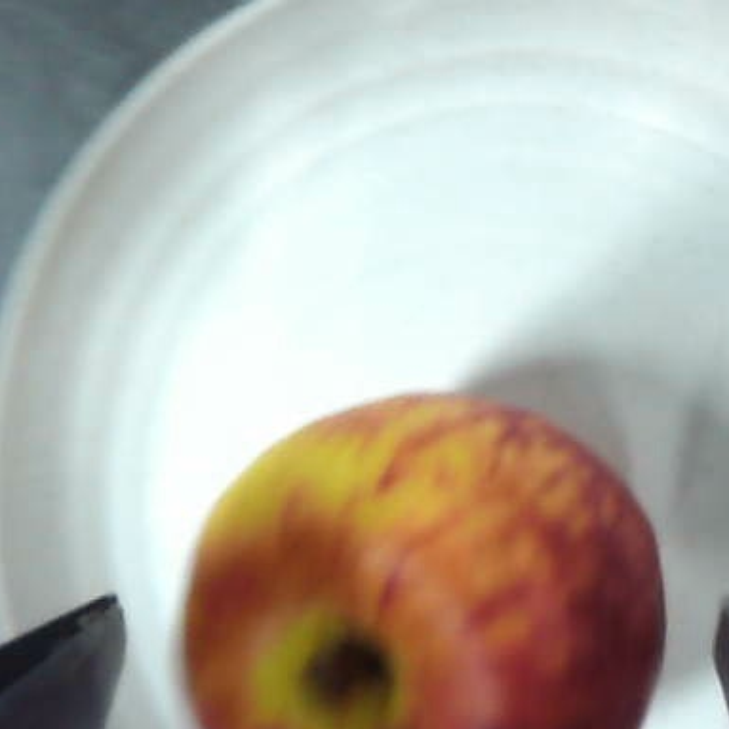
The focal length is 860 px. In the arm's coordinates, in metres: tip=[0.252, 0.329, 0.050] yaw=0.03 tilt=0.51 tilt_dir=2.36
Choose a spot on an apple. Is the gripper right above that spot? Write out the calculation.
Apple: pixel (425, 630)
Where the gripper would land: (438, 619)
Error right in the image ≈ 0.008 m
Error up in the image ≈ 0.005 m
Image right, in the arm's axes = (cos(yaw), sin(yaw)) = (cos(0.03), sin(0.03)) = (1.000, 0.030)
Image up, in the arm's axes = (-sin(yaw), cos(yaw)) = (-0.030, 1.000)
Move = error right × image right + error up × image up = 0.008 × (1.000, 0.030) + 0.005 × (-0.030, 1.000) = (0.008, 0.005) m
New position = tip + move = (0.252, 0.329) + (0.008, 0.005) = (0.260, 0.334) m
Length of the move = √(0.008² + 0.005²) = 0.009 m
Lined up (within 0.02 m)? 0.009 < 0.02, so yes
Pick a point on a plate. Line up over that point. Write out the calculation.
Plate: pixel (389, 229)
Where the gripper would land: (438, 619)
Error right in the image ≈ -0.023 m
Error up in the image ≈ 0.070 m
Image right, in the arm's axes = (cos(yaw), sin(yaw)) = (cos(0.03), sin(0.03)) = (1.000, 0.030)
Image up, in the arm's axes = (-sin(yaw), cos(yaw)) = (-0.030, 1.000)
Move = error right × image right + error up × image up = -0.023 × (1.000, 0.030) + 0.070 × (-0.030, 1.000) = (-0.025, 0.069) m
New position = tip + move = (0.252, 0.329) + (-0.025, 0.069) = (0.227, 0.398) m
Length of the move = √((-0.025)² + 0.069²) = 0.073 m
Lined up to begin with (within 0.02 m)? 0.073 ≥ 0.02, so no
